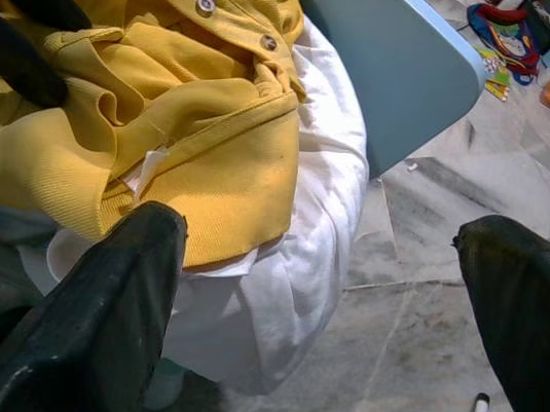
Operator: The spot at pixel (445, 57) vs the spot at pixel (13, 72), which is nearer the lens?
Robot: the spot at pixel (13, 72)
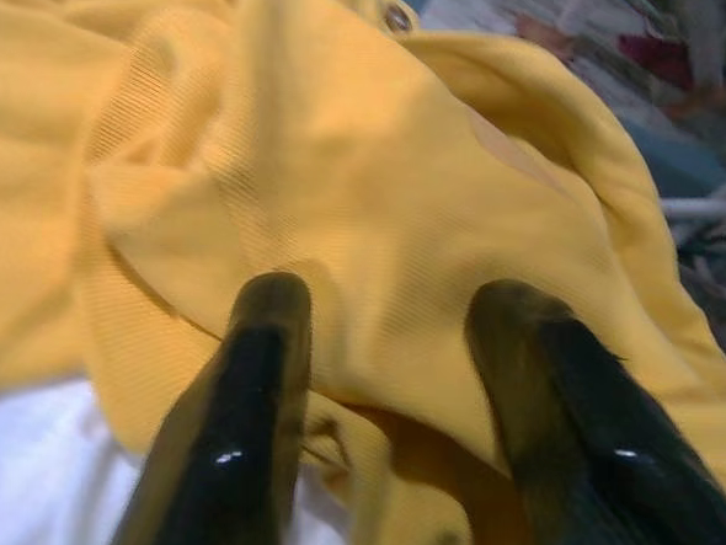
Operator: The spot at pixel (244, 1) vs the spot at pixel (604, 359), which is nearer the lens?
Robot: the spot at pixel (604, 359)
